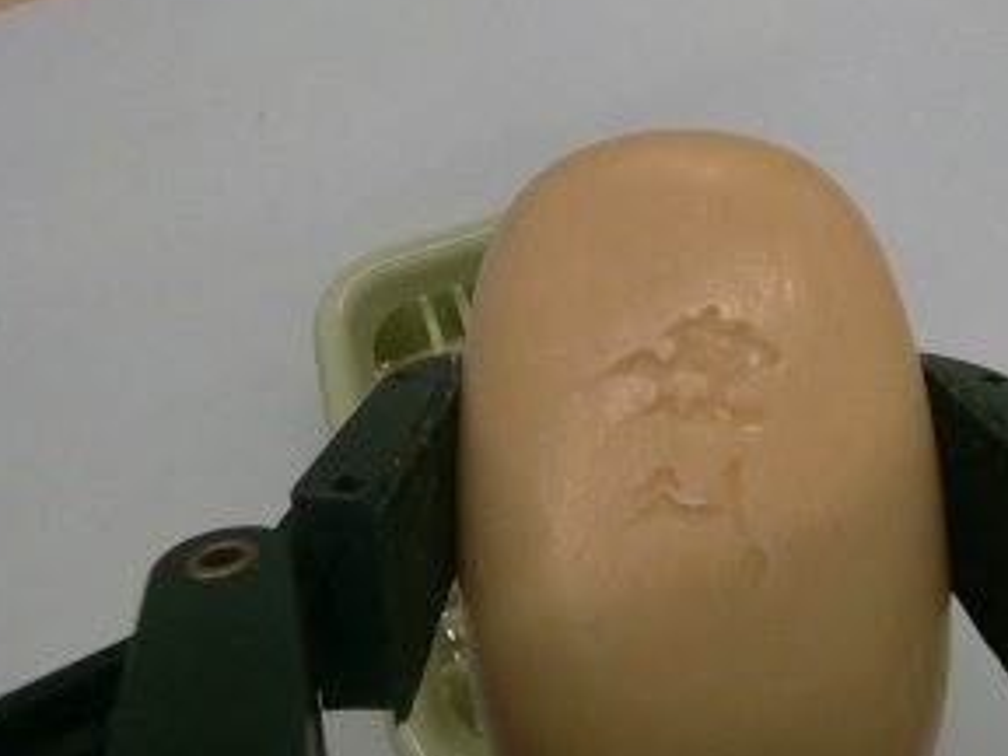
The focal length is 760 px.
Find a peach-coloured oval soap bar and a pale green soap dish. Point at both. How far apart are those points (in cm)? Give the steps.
Peach-coloured oval soap bar: at (705, 579), depth ≈ 7.2 cm
Pale green soap dish: at (393, 302), depth ≈ 18.2 cm
Difference across the image ≈ 7.0 cm
Depth difference = 18.2 − 7.2 = 11.0 cm
Distance = √(difference across the image² + depth difference²) = √(7.0² + 11.0²) = 13.0 cm
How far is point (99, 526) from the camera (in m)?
0.19
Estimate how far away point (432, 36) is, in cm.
25.3
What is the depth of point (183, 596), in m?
0.06
